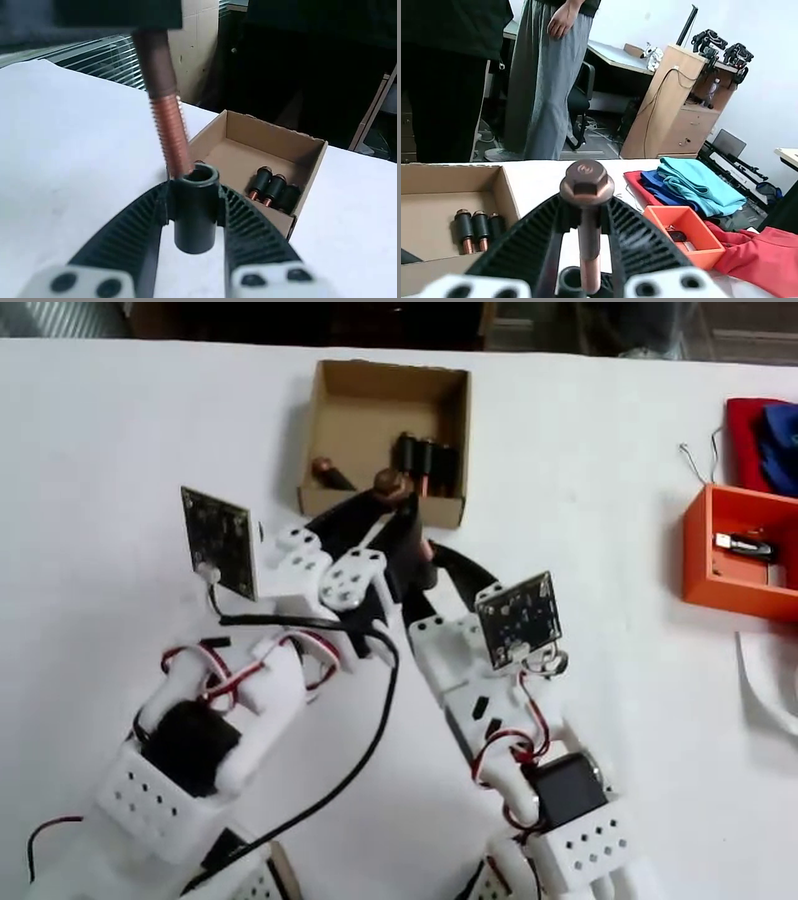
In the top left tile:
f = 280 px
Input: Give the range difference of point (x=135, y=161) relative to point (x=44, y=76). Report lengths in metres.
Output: -0.202 m
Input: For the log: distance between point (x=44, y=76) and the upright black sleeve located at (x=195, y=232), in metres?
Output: 0.606 m
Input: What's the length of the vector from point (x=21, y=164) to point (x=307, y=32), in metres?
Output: 0.695 m
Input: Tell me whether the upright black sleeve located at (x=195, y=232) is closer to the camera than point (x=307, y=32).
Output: yes
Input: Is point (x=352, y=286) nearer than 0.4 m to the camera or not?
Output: yes
